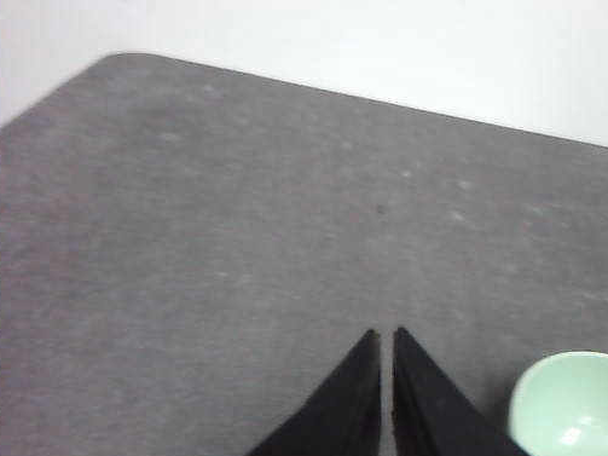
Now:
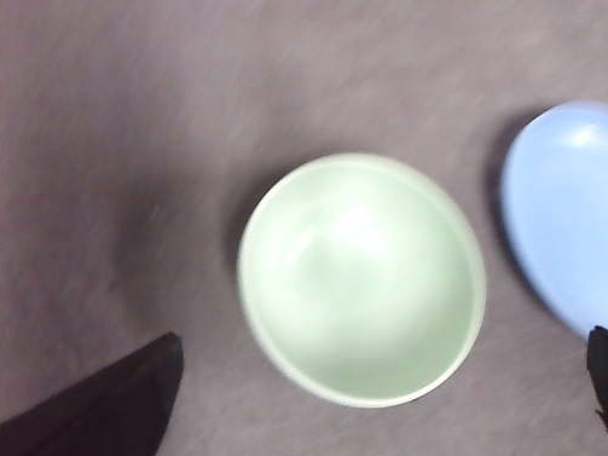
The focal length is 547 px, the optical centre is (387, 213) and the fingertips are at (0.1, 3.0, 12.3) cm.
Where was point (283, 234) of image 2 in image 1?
[549, 414]
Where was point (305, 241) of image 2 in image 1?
[570, 438]
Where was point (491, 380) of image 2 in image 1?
out of view
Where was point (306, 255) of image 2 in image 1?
[574, 454]
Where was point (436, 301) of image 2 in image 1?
out of view
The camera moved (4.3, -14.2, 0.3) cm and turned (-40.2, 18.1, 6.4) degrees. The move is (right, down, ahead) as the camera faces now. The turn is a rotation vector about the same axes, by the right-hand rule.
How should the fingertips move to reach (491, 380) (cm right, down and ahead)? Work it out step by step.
In image 1: out of view, so can't triangulate
Estimated depth ≈ 35.9 cm
Right of the camera = (x - centre x) × depth / focal length = (491 - 387) × 35.9 / 547 = 6.8 cm
Down from the camera = (y - centre y) × depth / focal length = (380 - 213) × 35.9 / 547 = 11.0 cm
From the fingertips = (right, down, depth) - fingertips = (6.8, 11.0, 35.9) - (0.1, 3.0, 12.3) = (6.7, 8.0, 23.6) cm
Between the fingers? no
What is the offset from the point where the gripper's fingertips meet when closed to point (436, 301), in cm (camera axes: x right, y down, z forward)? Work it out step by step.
In image 1: out of view, so can't triangulate
Estimated depth ≈ 33.0 cm
Right of the camera = (x - centre x) × depth / focal length = (436 - 387) × 33.0 / 547 = 3.0 cm
Down from the camera = (y - centre y) × depth / focal length = (301 - 213) × 33.0 / 547 = 5.3 cm
From the fingertips = (right, down, depth) - fingertips = (3.0, 5.3, 33.0) - (0.1, 3.0, 12.3) = (2.9, 2.3, 20.7) cm
Between the fingers? no
